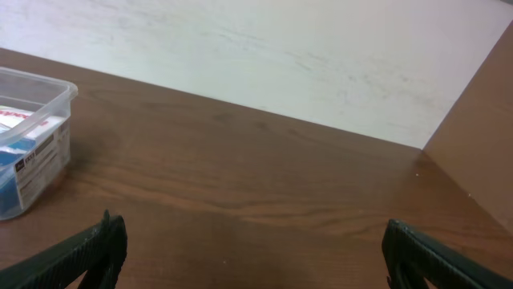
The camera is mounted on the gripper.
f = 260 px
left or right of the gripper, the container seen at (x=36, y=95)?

From what I can see, left.

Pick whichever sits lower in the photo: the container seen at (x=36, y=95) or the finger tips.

In the photo, the finger tips appear lower than the container seen at (x=36, y=95).

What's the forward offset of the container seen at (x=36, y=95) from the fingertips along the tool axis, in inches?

It's 8.9 inches.

